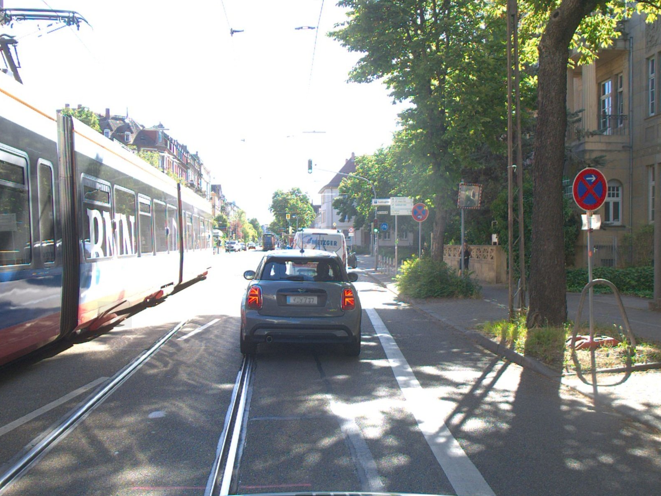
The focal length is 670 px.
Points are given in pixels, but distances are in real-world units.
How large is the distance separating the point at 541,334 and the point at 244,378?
483cm

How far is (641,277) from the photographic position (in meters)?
21.1

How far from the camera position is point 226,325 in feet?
41.1

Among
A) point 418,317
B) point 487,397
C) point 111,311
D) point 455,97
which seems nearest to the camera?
point 487,397

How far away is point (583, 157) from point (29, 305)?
2469 centimetres

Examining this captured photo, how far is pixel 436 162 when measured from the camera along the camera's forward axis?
20.6 m

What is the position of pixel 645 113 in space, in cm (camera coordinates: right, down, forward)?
(1239, -504, 2658)

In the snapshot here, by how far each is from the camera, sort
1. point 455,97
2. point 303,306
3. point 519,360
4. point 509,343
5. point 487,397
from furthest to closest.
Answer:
point 455,97, point 509,343, point 519,360, point 303,306, point 487,397

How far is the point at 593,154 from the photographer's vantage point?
27481 millimetres

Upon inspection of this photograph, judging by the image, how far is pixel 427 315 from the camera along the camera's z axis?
51.4ft

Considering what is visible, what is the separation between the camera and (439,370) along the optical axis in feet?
27.9

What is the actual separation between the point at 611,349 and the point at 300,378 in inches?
180

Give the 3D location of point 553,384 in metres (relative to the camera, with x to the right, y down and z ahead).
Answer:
(2.66, 1.55, 8.04)

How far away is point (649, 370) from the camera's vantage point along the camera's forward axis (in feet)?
28.3

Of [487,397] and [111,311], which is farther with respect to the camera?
[111,311]

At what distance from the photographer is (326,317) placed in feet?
29.3

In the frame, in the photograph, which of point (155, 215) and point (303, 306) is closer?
point (303, 306)

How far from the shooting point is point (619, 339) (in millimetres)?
9807

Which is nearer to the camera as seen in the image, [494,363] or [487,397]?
[487,397]

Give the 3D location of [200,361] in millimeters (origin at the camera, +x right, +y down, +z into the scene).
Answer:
(-1721, 1425, 8785)

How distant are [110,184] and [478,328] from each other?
7187mm

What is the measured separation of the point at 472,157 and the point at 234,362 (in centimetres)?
1815

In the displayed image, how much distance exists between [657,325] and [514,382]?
546 cm
